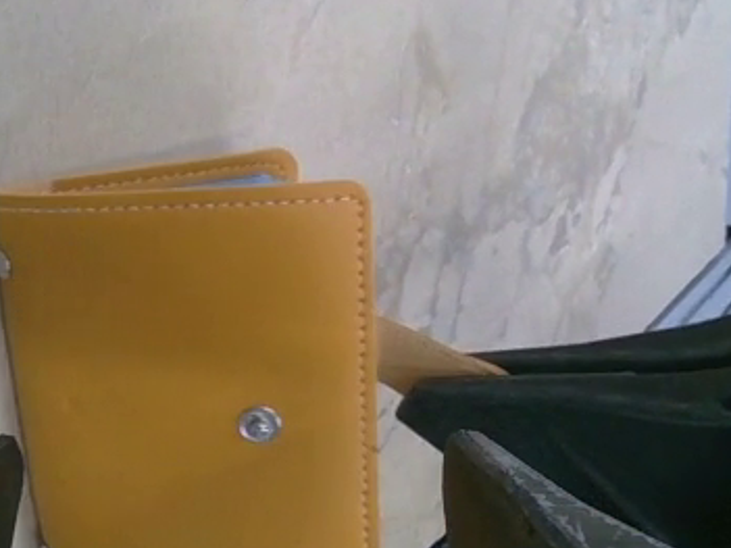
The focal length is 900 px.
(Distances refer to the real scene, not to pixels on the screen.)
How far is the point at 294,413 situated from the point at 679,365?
0.087m

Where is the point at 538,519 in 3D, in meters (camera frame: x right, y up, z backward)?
(0.019, -0.028, -0.104)

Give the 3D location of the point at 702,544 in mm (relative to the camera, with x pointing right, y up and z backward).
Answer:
(73, -59, -202)

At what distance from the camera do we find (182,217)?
17.8cm

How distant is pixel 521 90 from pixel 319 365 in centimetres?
23.2

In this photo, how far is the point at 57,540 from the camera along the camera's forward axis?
200 mm

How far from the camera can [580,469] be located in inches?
8.26

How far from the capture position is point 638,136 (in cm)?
50.5

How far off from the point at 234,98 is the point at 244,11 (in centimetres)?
2.4

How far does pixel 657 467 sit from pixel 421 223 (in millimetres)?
151

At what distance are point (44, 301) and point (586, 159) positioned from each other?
12.69 inches

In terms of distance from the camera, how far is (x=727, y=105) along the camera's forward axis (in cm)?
63.5

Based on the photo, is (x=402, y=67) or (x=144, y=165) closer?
(x=144, y=165)

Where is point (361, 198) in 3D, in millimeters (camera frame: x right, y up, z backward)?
(-1, 15, -178)

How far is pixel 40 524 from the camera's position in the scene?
0.641 ft

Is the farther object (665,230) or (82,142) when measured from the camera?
(665,230)

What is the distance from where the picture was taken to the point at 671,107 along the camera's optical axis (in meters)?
0.541

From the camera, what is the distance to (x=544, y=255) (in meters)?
0.424

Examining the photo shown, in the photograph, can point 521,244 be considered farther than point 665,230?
No

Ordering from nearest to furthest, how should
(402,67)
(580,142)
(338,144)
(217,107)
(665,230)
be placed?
(217,107) → (338,144) → (402,67) → (580,142) → (665,230)

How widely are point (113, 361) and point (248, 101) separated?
0.095m

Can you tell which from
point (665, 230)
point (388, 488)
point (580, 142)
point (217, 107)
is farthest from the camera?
point (665, 230)

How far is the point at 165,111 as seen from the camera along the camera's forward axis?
0.741 ft
